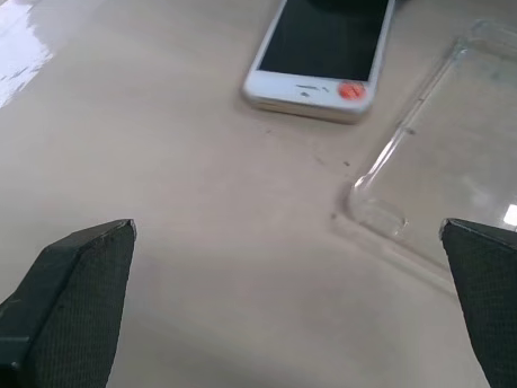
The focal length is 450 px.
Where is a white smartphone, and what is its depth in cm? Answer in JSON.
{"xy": [317, 64], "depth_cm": 18.8}
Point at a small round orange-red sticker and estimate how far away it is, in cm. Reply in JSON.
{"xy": [349, 90], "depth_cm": 17.9}
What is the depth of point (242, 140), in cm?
17.6
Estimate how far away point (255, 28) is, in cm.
20.7
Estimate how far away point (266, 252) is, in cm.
14.9
